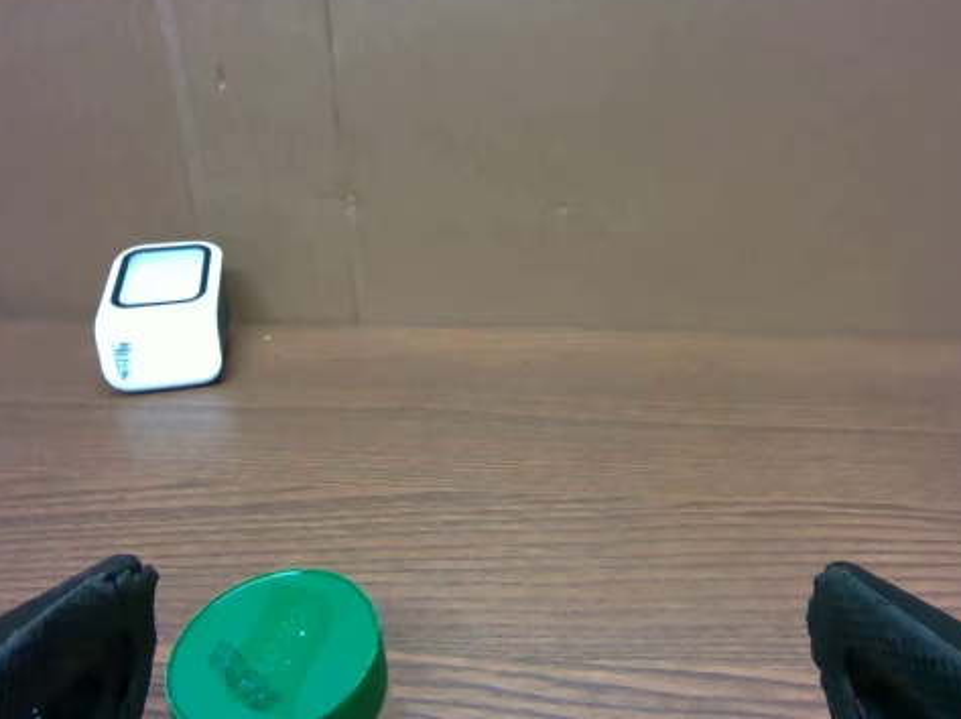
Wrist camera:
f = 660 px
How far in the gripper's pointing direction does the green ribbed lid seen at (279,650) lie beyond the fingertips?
approx. 7.6 cm
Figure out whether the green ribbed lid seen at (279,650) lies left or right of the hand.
left
